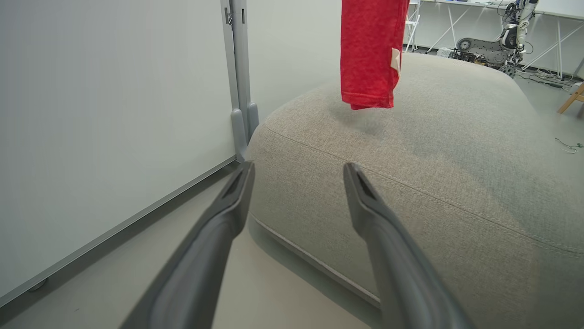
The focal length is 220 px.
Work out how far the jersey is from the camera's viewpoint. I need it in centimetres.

29.5 centimeters

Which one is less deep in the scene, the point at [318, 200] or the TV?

I don't see the TV anywhere in the frame.

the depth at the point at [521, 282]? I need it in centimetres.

23.3 centimeters

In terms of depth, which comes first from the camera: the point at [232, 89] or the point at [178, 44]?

the point at [178, 44]

